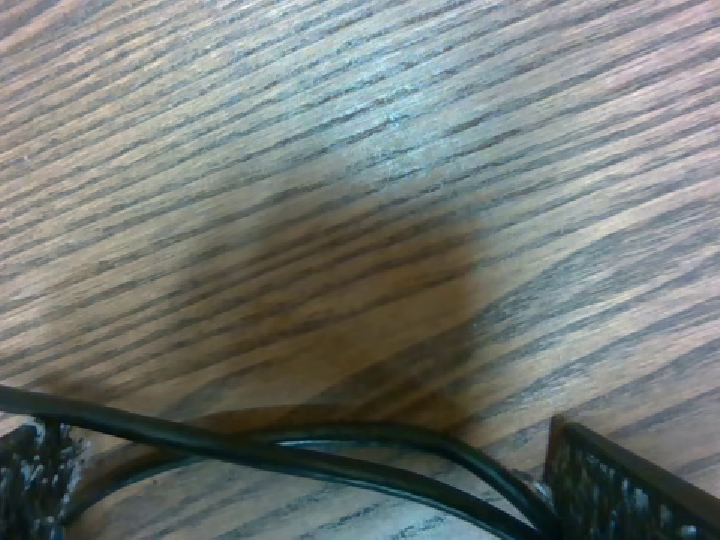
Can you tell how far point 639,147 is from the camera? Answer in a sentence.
The camera is separated from point 639,147 by 9.8 cm.
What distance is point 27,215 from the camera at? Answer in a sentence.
Looking through the camera, point 27,215 is about 9.9 cm away.
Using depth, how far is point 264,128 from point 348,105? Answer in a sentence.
Point 264,128 and point 348,105 are 1.8 cm apart.
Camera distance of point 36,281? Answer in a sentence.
The estimated depth of point 36,281 from the camera is 10.0 cm.
